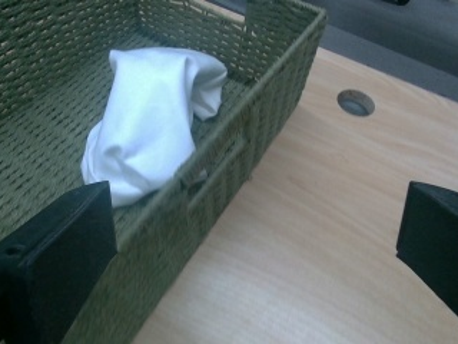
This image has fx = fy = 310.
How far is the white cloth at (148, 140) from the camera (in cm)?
29.4
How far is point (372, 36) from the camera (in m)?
1.591
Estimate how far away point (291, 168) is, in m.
0.337
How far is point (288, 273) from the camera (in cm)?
27.4
